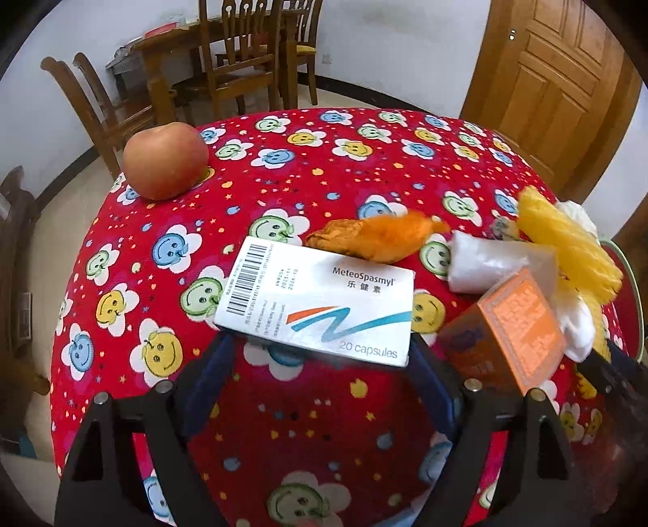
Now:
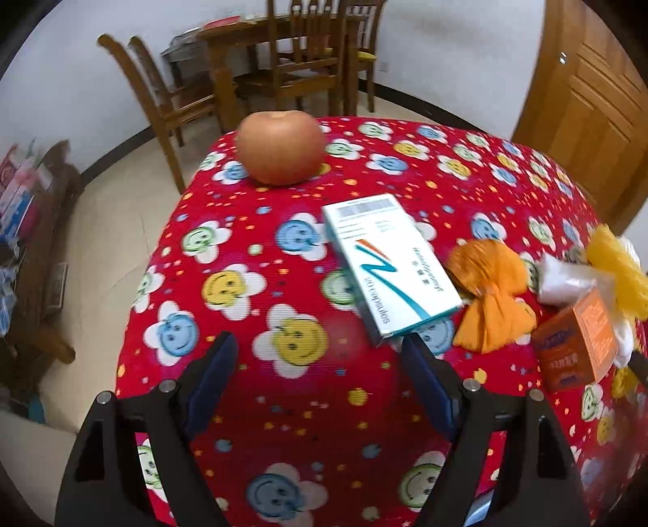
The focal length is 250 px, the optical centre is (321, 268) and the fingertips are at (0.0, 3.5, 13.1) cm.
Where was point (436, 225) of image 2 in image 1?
[312, 216]
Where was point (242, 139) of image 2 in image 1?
[125, 162]
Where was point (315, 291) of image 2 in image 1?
[176, 304]
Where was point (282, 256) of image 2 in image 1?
[154, 272]
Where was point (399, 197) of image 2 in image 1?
[275, 191]
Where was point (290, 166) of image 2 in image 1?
[169, 180]
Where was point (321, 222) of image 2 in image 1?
[191, 232]
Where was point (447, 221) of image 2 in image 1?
[327, 209]
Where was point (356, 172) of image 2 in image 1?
[236, 173]
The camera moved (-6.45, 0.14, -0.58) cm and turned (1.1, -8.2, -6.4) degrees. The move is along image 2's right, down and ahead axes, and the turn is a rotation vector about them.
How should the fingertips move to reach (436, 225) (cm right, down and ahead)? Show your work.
Same point in image 1: (312, 216)
Lens distortion: too large to triangulate
Estimated depth ≈ 17.1 cm
Right of the camera ≈ 8.6 cm
Down from the camera ≈ -3.2 cm
Offset = (right, down, depth) - fingertips = (8.6, -3.2, 17.1) - (0.0, 3.5, 13.1) = (8.6, -6.7, 4.0) cm
Between the fingers? no
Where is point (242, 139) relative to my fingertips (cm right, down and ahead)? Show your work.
Same point in image 1: (125, 162)
Lens distortion: too large to triangulate
Estimated depth ≈ 16.8 cm
Right of the camera ≈ -6.1 cm
Down from the camera ≈ -10.0 cm
Offset = (right, down, depth) - fingertips = (-6.1, -10.0, 16.8) - (0.0, 3.5, 13.1) = (-6.1, -13.5, 3.7) cm
Between the fingers? no
